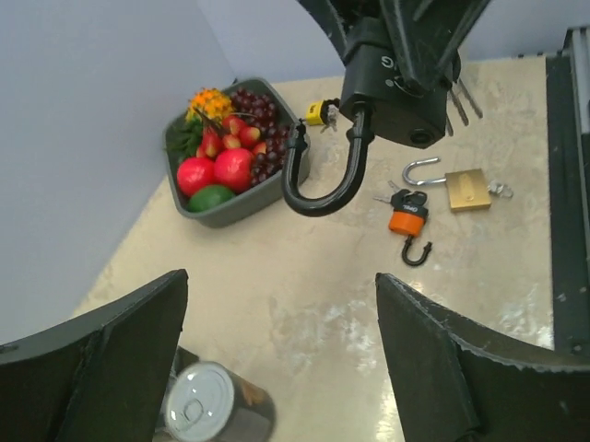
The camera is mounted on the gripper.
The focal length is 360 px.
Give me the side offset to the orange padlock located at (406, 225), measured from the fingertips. 15.2 centimeters to the right
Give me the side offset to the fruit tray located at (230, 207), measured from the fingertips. 10.1 centimeters to the left
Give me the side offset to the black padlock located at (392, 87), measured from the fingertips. 5.0 centimeters to the right
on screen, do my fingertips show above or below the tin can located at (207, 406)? above
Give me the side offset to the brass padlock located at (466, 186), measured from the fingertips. 23.8 centimeters to the right
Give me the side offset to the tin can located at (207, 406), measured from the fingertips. 7.9 centimeters to the left
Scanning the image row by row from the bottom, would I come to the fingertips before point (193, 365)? no
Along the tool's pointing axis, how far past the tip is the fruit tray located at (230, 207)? 32.1 centimeters
